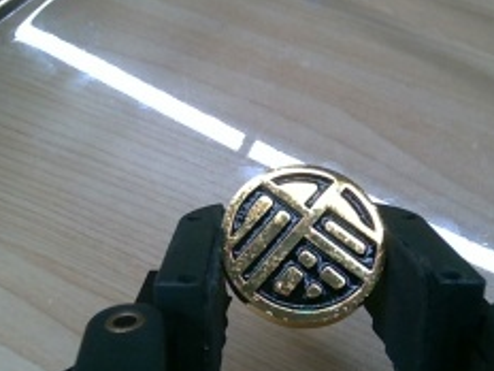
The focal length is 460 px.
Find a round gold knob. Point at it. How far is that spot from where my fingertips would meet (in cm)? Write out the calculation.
Where the fingertips would meet: at (293, 233), depth ≈ 11.2 cm
Round gold knob: at (303, 224), depth ≈ 8.9 cm
Forward = object depth - fingertip depth = 8.9 - 11.2 = -2.3 cm
Right of the fingertips ≈ 0.0 cm
Down from the fingertips ≈ -0.3 cm
Total distance = sqrt(forward^2 + right^2 + down^2) = sqrt((-2.3)^2 + 0.0^2 + (-0.3)^2) = 2.3 cm
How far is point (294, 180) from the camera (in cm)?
9.3
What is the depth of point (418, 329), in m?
0.073
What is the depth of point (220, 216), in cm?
9.7
